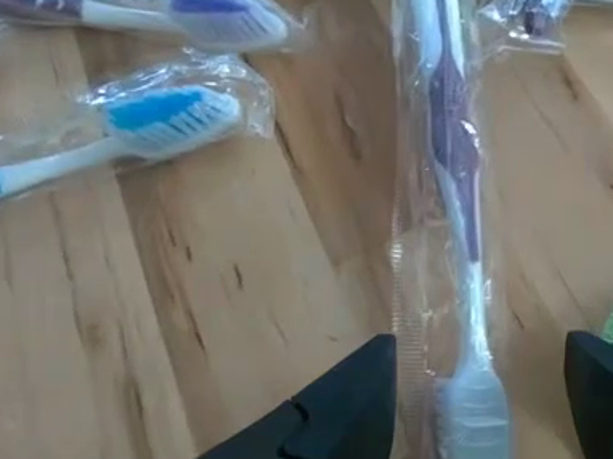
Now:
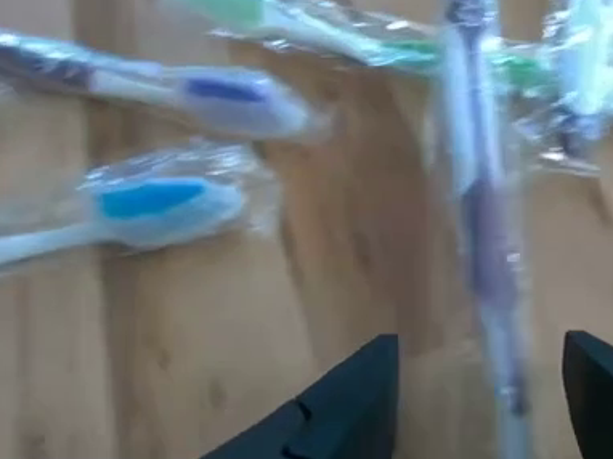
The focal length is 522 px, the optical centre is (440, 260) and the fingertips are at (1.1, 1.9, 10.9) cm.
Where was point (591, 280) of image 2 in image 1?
[562, 149]
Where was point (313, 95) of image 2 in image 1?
[290, 3]
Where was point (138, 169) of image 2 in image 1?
[139, 83]
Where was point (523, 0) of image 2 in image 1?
out of view
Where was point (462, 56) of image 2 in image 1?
out of view
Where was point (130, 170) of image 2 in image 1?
[132, 84]
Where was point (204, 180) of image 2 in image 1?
[202, 87]
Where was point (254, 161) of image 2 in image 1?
[243, 68]
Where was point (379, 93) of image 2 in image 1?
out of view
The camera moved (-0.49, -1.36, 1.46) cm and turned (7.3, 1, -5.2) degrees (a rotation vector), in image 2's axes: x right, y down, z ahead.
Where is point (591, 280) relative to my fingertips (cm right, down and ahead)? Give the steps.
In image 1: (562, 149)
Lens distortion: small
Corrected for the turn = (562, 149) rotated by (-7.3, -1, 5.2) degrees = (557, 228)
Disparity in y = 228 - 280 = -52 px
Pixels from centre = 228 - 260 = -32 px
Depth = (focal length * move down - pixels from centre * move ahead) / disparity = (522 * (-1.36) - (-32) * 1.46) / (-52) = (-709.92 - (-46.72)) / (-52) = -663.2 / (-52) = 12.8 cm
Right of the camera = (x - centre x) * depth / focal length = (591 - 440) * 12.8 / 522 = 3.7 cm
Down from the camera = (y - centre y) * depth / focal length = (280 - 260) * 12.8 / 522 = 0.5 cm
Offset = (right, down, depth) - fingertips = (3.7, 0.5, 12.8) - (1.1, 1.9, 10.9) = (2.6, -1.4, 1.9) cm
Is that point where the fingertips would close? no
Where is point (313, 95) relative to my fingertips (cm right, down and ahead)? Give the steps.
In image 1: (290, 3)
Lens distortion: small
Corrected for the turn = (290, 3) rotated by (-7.3, -1, 5.2) degrees = (308, 68)
Disparity in y = 68 - 95 = -27 px
Pixels from centre = 68 - 260 = -192 px
Depth = (focal length * move down - pixels from centre * move ahead) / disparity = (522 * (-1.36) - (-192) * 1.46) / (-27) = (-709.92 - (-280.32)) / (-27) = -429.6 / (-27) = 15.9 cm
Right of the camera = (x - centre x) * depth / focal length = (313 - 440) * 15.9 / 522 = -3.9 cm
Down from the camera = (y - centre y) * depth / focal length = (95 - 260) * 15.9 / 522 = -5.0 cm
Offset = (right, down, depth) - fingertips = (-3.9, -5.0, 15.9) - (1.1, 1.9, 10.9) = (-5.0, -6.9, 5.0) cm
Is that point where the fingertips would close? no
